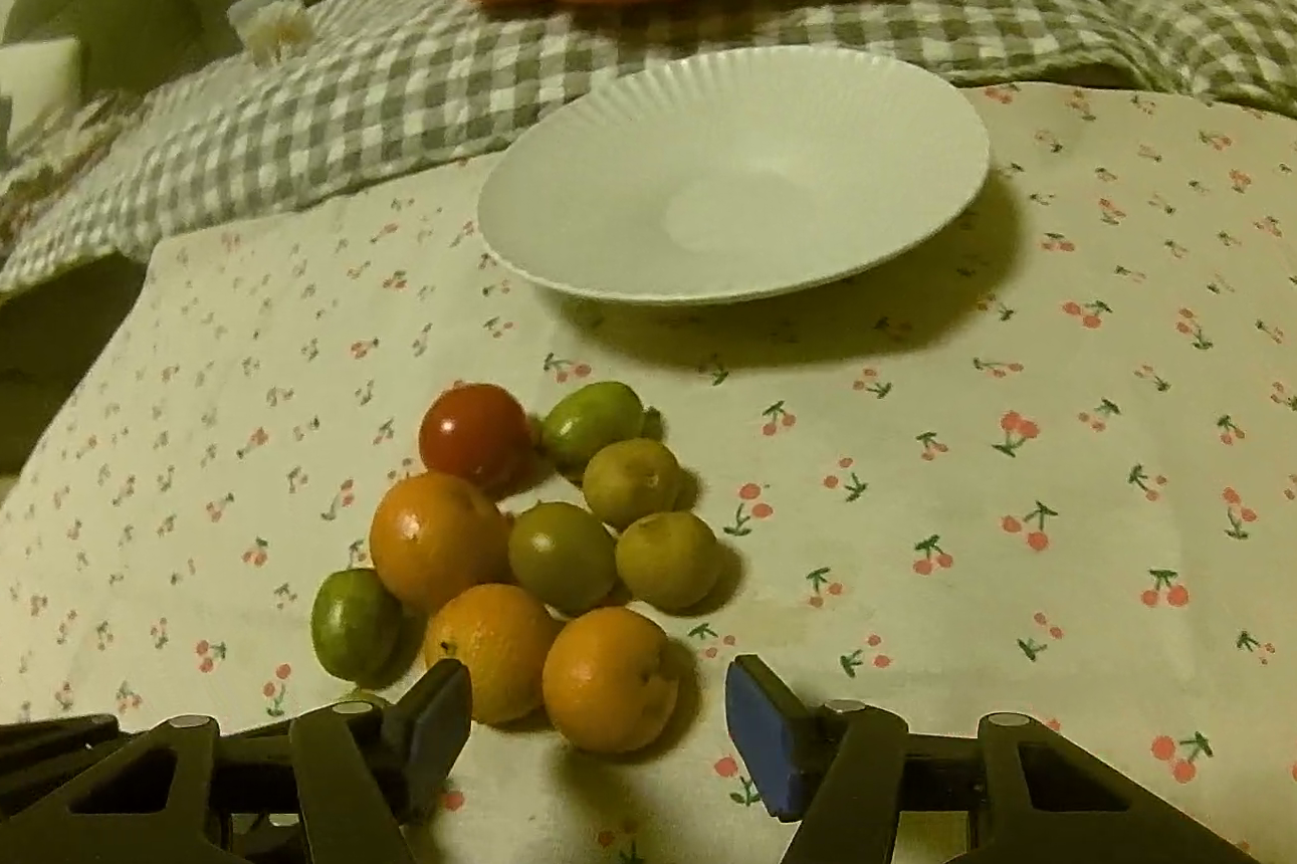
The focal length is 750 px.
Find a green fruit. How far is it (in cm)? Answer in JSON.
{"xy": [563, 554], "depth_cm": 20.4}
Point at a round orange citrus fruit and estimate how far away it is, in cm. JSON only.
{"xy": [608, 671], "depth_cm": 16.9}
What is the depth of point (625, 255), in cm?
28.8
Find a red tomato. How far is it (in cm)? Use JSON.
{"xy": [474, 431], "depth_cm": 23.3}
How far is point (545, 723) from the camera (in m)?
0.192
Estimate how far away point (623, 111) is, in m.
0.339
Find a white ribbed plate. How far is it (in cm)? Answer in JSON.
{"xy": [741, 173], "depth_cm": 32.1}
